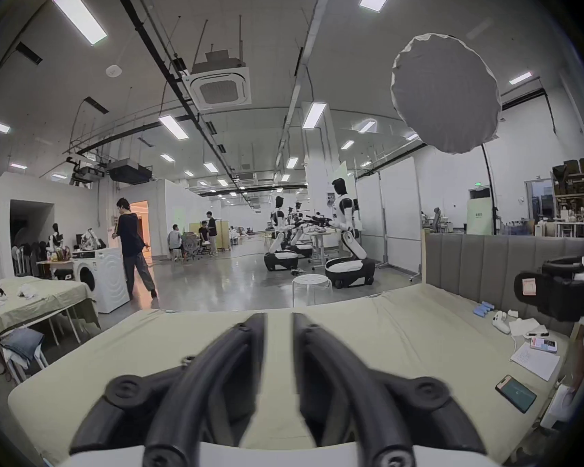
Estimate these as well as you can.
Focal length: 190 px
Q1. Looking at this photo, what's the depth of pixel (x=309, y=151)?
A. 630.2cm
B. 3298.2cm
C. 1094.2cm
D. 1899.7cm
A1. A. 630.2cm

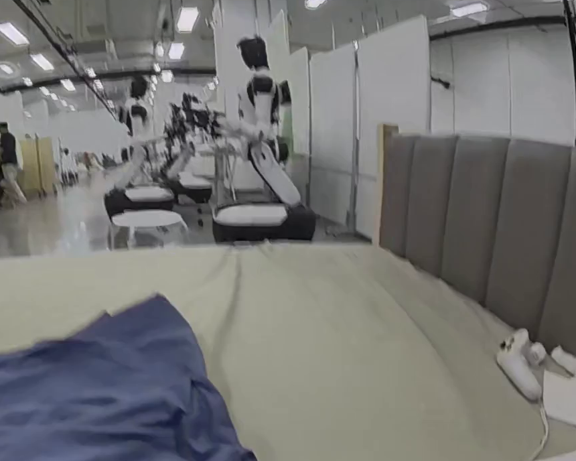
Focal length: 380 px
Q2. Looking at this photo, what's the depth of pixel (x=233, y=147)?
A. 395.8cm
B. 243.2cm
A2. A. 395.8cm

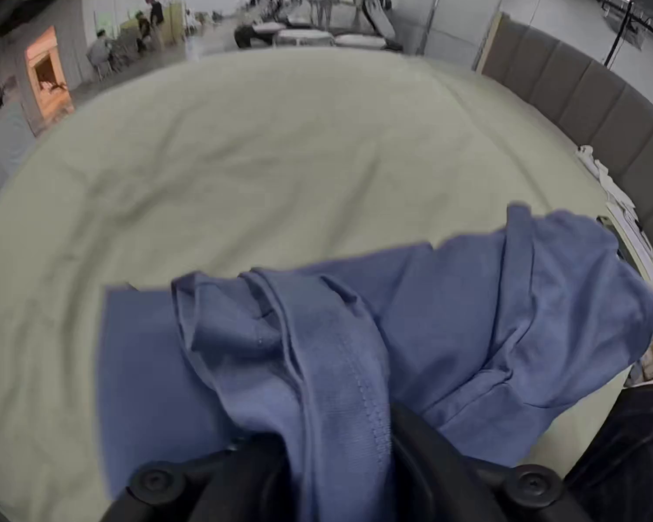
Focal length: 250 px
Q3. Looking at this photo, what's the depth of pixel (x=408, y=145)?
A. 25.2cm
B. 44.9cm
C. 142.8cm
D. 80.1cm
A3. A. 25.2cm

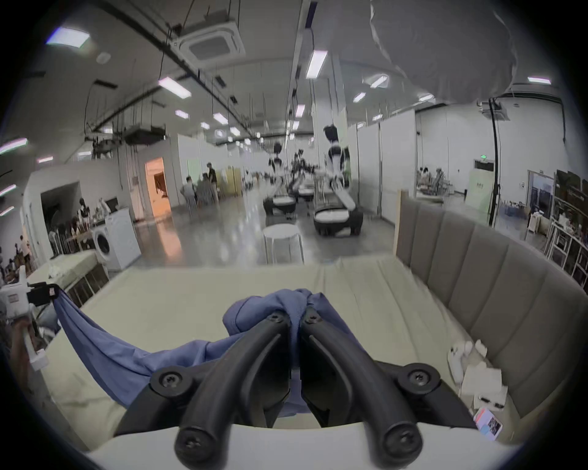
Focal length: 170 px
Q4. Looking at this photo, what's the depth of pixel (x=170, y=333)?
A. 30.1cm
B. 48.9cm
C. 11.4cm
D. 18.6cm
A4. B. 48.9cm

